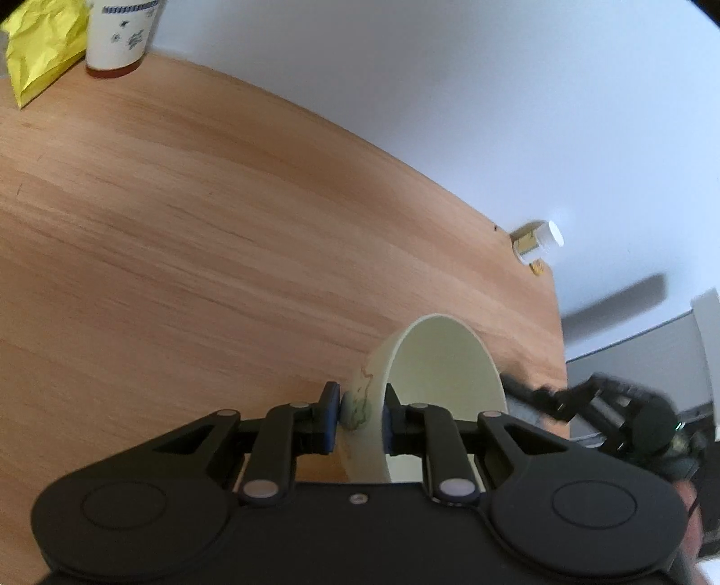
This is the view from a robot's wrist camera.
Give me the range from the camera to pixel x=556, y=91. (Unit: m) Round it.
0.26

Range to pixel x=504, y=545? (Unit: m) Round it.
0.04

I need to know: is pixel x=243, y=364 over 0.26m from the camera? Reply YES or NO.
NO.

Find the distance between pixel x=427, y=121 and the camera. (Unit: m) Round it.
0.32

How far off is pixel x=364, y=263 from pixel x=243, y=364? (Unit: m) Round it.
0.13

